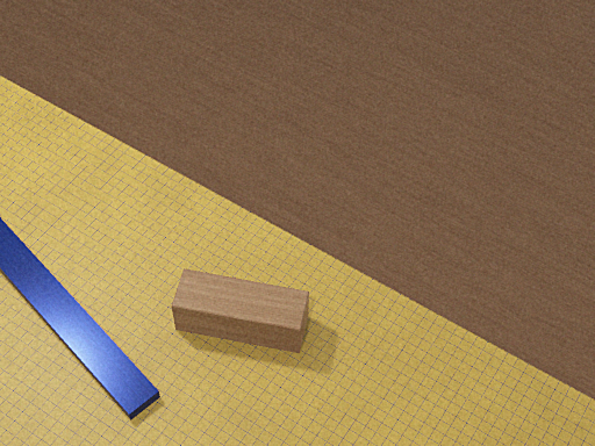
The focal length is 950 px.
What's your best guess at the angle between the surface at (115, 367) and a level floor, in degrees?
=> 0
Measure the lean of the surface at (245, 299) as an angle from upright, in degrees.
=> 90
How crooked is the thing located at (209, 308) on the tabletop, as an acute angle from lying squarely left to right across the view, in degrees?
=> 12
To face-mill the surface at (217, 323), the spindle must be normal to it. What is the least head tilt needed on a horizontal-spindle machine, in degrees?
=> 0
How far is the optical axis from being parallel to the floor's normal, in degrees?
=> 36
